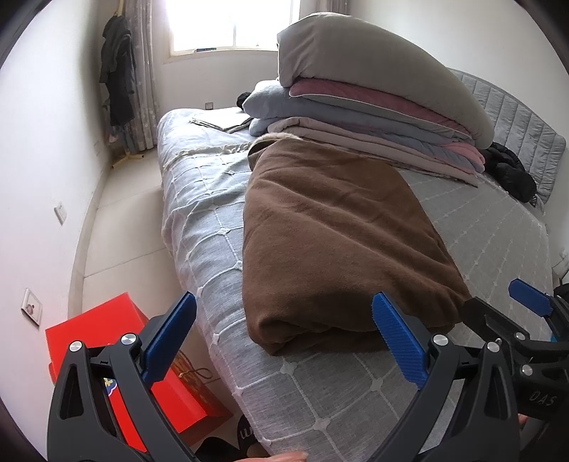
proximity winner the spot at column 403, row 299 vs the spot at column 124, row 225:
spot at column 403, row 299
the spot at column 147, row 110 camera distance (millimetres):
1632
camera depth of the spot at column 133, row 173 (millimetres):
1583
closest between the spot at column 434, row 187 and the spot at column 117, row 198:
spot at column 434, row 187
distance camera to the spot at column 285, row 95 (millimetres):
581
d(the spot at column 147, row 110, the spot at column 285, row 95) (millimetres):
1908
